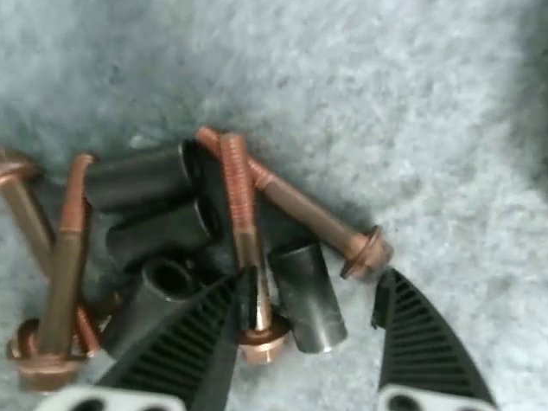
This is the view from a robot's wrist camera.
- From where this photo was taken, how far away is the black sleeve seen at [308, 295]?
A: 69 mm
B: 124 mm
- B: 124 mm
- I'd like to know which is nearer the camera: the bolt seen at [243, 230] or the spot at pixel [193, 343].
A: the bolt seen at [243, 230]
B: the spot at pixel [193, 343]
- B: the spot at pixel [193, 343]
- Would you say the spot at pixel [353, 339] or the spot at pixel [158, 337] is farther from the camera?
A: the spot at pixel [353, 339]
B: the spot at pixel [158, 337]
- A: the spot at pixel [353, 339]
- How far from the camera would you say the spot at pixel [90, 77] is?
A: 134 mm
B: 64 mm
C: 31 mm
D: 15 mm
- A: 134 mm
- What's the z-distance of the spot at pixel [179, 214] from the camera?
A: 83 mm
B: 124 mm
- B: 124 mm
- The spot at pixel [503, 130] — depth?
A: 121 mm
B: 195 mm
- A: 121 mm
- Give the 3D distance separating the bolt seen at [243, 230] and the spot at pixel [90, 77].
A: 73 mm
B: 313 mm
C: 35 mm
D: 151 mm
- A: 73 mm
